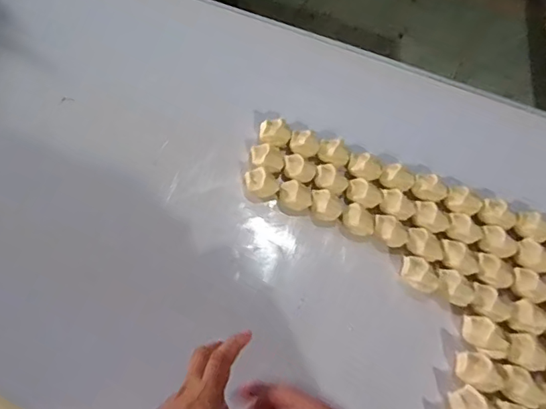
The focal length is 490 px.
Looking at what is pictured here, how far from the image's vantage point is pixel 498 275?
0.73m

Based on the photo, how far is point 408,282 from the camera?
0.70 m

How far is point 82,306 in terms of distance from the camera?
0.86 metres

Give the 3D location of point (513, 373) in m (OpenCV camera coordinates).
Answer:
(0.267, 0.187, 0.679)

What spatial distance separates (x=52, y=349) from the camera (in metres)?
0.84

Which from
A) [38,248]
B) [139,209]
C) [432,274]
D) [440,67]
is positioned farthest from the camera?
[440,67]

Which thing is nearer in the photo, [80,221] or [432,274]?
[432,274]

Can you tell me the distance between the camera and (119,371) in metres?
0.90

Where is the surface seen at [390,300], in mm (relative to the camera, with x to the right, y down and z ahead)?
(142, 117, 704)

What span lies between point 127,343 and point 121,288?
9.7 centimetres

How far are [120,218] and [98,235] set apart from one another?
50 millimetres

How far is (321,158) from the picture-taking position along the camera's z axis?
754 millimetres

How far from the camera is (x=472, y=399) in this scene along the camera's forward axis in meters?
0.65

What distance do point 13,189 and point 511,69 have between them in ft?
5.85

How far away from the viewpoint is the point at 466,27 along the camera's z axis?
195.6 centimetres

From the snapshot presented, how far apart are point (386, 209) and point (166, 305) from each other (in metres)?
0.44

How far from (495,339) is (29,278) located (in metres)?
0.68

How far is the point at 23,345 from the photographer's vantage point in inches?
31.72

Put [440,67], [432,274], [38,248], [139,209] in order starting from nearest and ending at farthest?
[432,274], [38,248], [139,209], [440,67]

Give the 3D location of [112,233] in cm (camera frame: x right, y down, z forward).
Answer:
(-29.5, 5.3, 87.6)

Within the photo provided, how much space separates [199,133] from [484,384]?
579 millimetres

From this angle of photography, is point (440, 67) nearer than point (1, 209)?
No

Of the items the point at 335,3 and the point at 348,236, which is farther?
the point at 335,3
